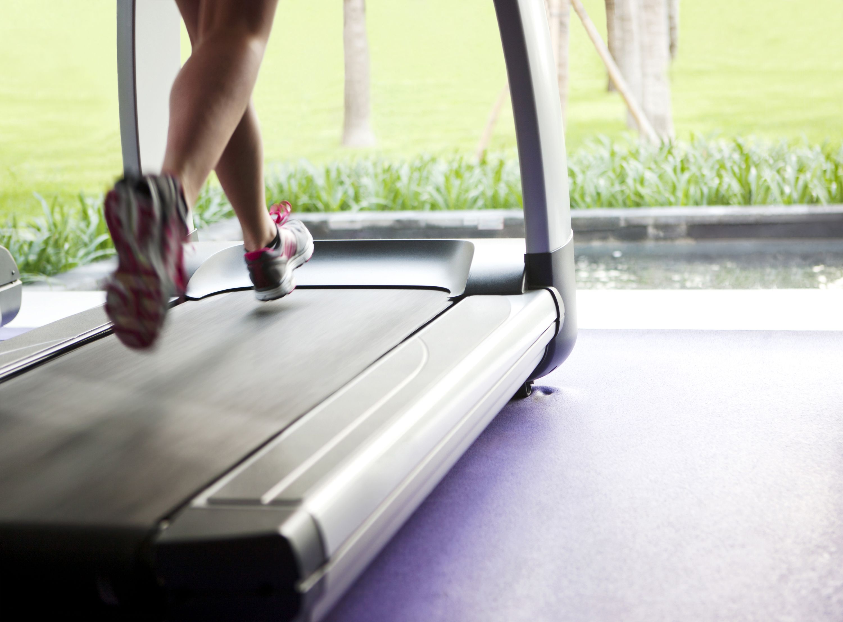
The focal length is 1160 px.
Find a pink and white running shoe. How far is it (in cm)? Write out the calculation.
Pixel: (144, 254)
Endpoints: (137, 347), (151, 175)
Size in the image = √((151 - 137)² + (347 - 175)²) = 173 px
Physical size ≈ 25.5 cm
Depth = focal length · physical size / size in the image = 1160 · 25.5 / 173 = 171.0 cm
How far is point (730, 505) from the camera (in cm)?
194.6
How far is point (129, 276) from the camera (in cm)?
171.0
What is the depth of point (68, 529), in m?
1.47
